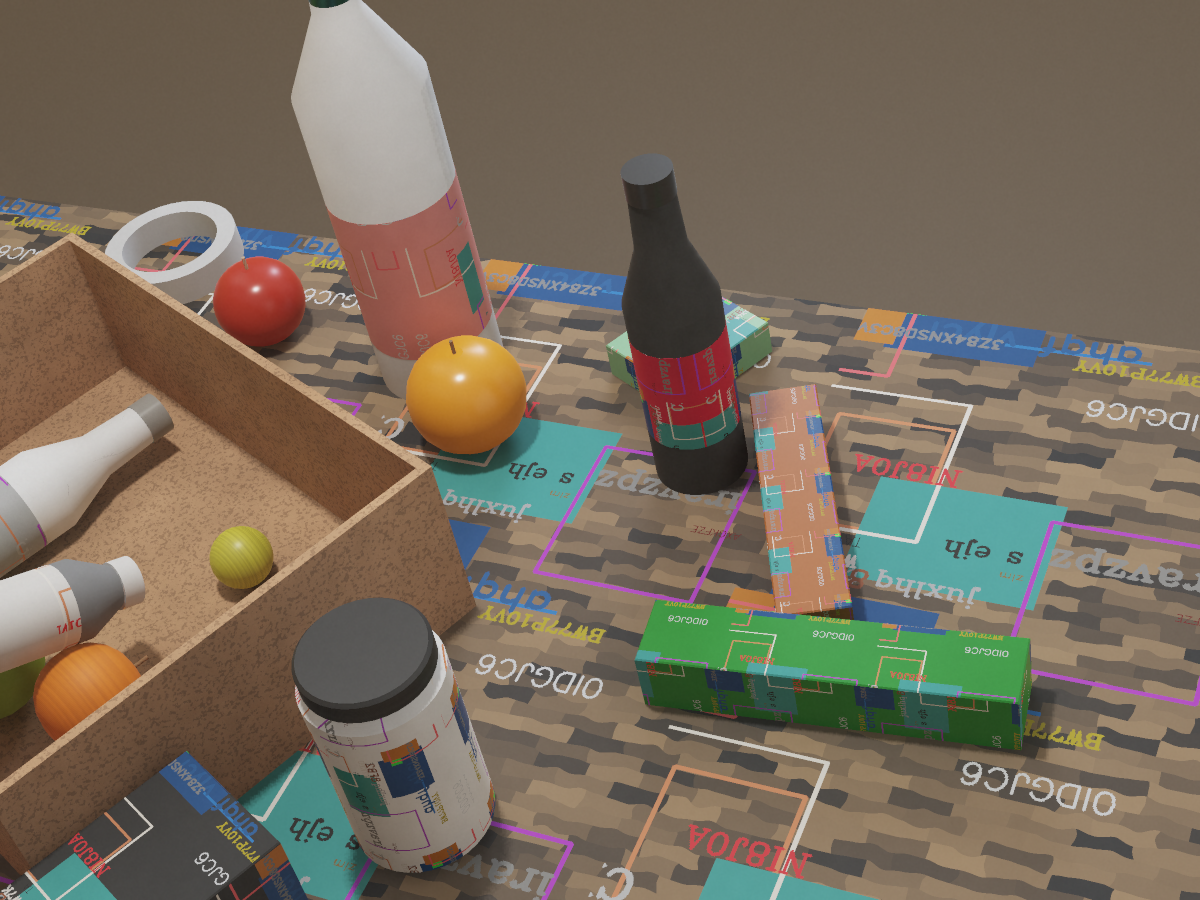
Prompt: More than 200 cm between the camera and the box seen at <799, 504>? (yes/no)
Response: no

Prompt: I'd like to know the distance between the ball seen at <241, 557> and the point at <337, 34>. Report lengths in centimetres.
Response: 32.6

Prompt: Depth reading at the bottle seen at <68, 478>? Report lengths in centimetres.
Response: 125.1

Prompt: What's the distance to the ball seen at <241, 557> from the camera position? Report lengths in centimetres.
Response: 118.5

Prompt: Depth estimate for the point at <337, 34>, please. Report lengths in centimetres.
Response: 114.7

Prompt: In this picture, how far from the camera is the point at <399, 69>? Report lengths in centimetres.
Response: 116.6

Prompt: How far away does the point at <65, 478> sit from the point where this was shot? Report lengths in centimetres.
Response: 124.9

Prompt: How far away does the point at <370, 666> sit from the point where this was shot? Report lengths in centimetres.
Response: 95.2

